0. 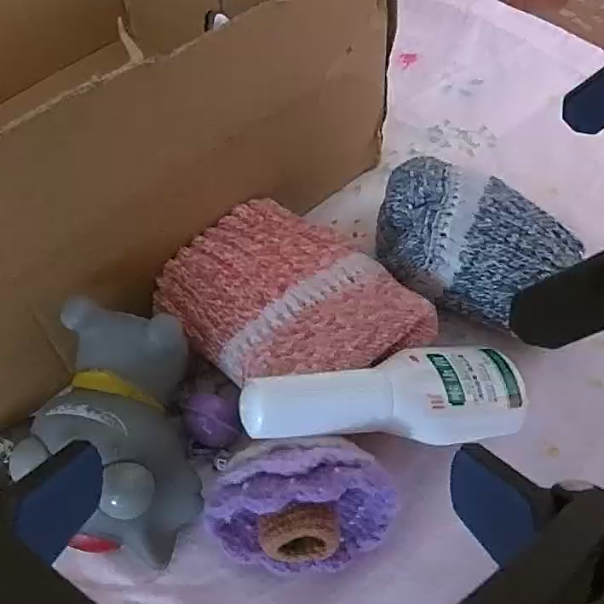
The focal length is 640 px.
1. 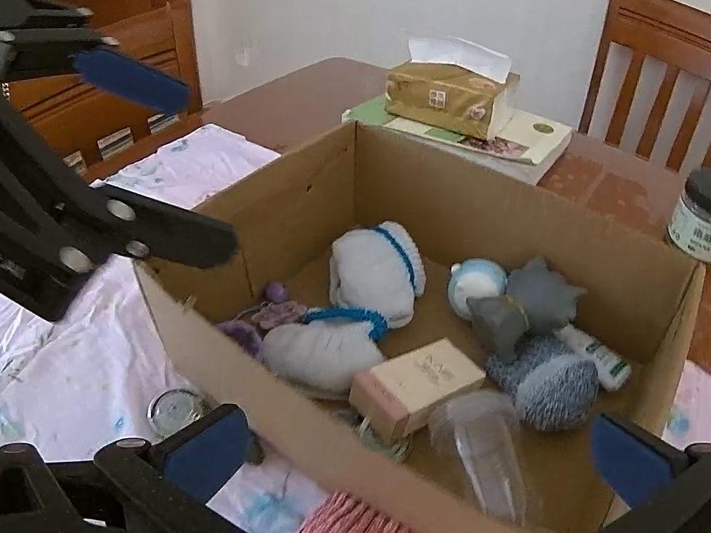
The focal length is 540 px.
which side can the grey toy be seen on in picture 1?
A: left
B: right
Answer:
B: right
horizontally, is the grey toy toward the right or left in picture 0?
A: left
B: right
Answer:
A: left
